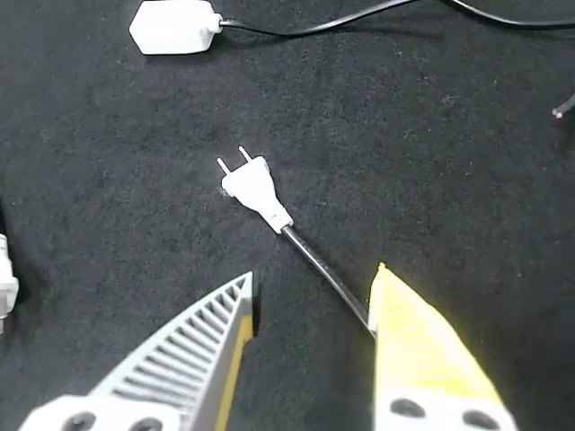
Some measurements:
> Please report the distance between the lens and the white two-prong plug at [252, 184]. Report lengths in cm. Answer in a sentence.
In this image, the depth of the white two-prong plug at [252, 184] is roughly 19.6 centimetres.
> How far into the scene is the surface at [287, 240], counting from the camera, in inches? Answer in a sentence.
Along the camera's viewing axis, the surface at [287, 240] is 7.5 inches out.
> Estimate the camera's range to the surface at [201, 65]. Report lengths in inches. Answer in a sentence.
The z-distance from the camera to the surface at [201, 65] is 9.9 inches.
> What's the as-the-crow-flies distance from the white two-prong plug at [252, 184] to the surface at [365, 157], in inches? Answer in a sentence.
The segment joining the white two-prong plug at [252, 184] and the surface at [365, 157] has a length of 2.3 inches.
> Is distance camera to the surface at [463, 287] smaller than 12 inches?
Yes
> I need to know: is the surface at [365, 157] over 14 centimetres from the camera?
Yes
